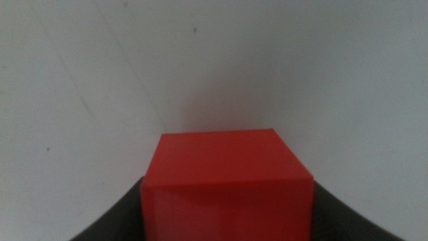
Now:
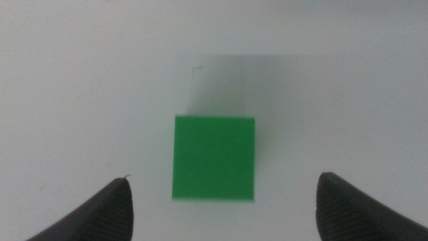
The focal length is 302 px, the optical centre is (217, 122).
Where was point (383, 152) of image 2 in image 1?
out of view
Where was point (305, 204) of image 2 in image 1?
out of view
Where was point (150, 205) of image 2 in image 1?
out of view
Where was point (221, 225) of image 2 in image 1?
out of view
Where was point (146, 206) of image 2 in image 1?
out of view
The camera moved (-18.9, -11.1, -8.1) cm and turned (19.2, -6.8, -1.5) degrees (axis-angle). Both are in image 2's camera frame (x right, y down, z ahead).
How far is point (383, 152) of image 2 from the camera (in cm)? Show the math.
In image 1: out of view, so can't triangulate
Estimated depth ≈ 22.5 cm
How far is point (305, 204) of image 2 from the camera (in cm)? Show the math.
In image 1: out of view, so can't triangulate
Estimated depth ≈ 22.3 cm
